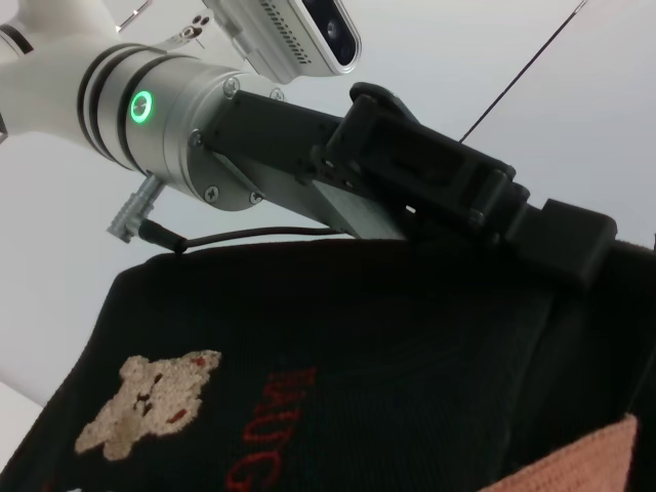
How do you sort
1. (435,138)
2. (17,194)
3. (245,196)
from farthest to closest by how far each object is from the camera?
(17,194) → (245,196) → (435,138)

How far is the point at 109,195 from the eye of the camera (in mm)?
637

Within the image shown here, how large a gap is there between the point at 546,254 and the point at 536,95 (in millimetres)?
678

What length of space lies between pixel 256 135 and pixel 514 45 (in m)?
0.65

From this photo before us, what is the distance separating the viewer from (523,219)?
15.2 centimetres

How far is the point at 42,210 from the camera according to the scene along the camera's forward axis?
2.025 feet

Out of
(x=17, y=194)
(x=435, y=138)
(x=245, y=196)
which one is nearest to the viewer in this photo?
(x=435, y=138)

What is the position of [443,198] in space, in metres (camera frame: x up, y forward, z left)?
(0.012, 0.151, -0.026)

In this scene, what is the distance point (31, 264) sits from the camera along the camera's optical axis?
24.69 inches

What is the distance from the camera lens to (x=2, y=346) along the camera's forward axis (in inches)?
25.03

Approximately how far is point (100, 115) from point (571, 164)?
1.851ft

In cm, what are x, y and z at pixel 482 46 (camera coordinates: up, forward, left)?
(24.1, 74.8, -17.6)

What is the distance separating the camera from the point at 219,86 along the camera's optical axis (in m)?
0.21

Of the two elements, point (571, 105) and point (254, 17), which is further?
point (571, 105)

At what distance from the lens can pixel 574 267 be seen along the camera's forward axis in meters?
0.14

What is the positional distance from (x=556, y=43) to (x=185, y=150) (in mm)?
719

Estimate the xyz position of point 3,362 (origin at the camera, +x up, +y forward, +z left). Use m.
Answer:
(-0.117, 0.638, 0.338)

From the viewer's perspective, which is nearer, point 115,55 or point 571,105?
point 115,55

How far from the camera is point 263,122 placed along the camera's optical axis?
0.20 metres

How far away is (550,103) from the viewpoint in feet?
2.46

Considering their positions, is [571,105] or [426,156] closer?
[426,156]

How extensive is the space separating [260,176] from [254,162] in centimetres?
1.1
